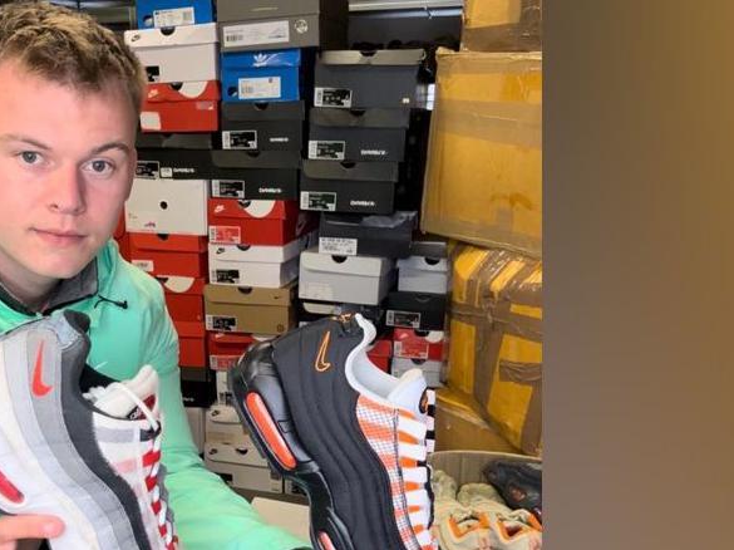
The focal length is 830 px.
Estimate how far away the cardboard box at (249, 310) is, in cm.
158.1
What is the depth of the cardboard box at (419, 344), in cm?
159.4
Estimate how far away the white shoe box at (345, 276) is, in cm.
164.5
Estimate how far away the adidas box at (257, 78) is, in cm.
170.7
